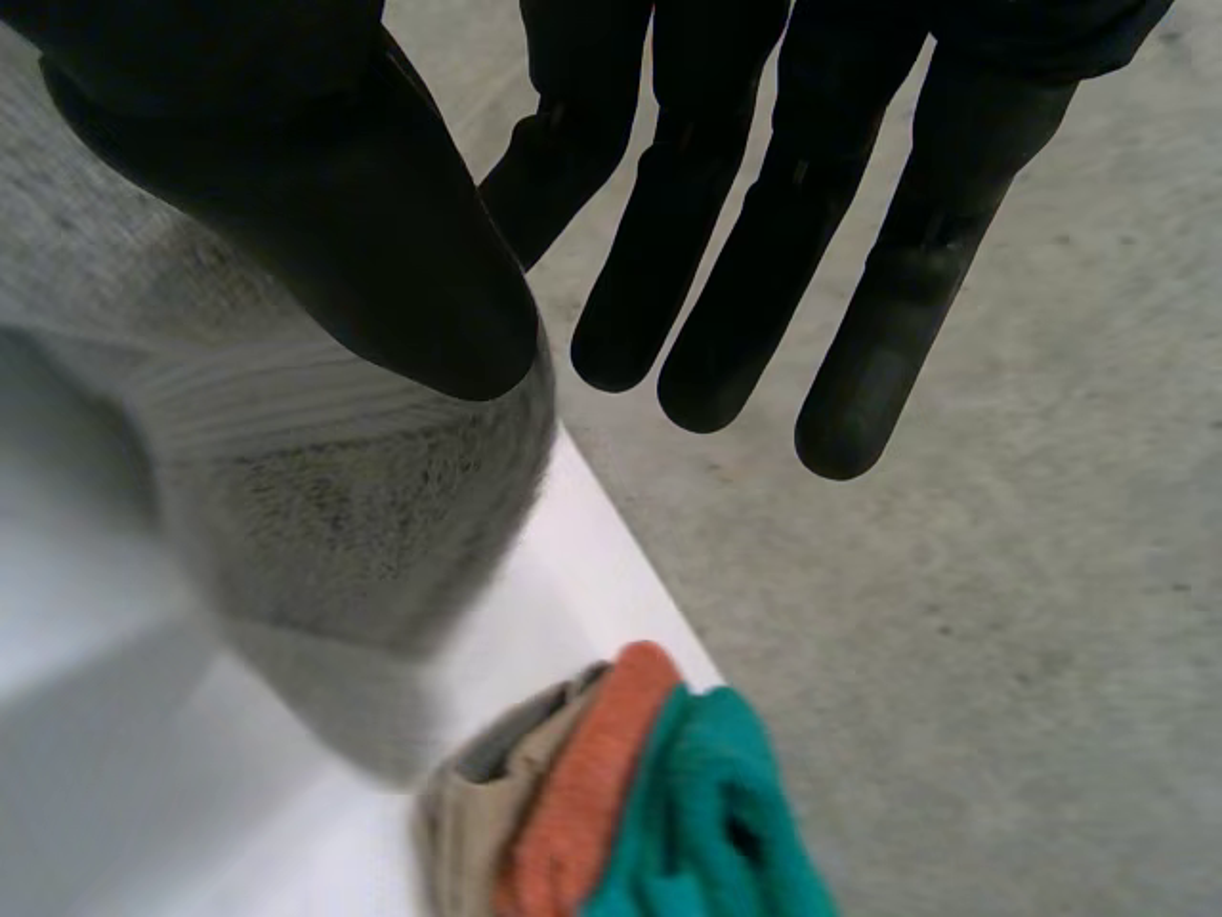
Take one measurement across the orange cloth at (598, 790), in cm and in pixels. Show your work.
Physical size ≈ 3.5 cm
Edge pixels: (554, 768), (624, 803)
Apparent size = √((624 − 554)² + (803 − 768)²) = 78 px
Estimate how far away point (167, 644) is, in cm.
31.7
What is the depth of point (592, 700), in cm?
41.4
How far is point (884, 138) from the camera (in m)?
0.605
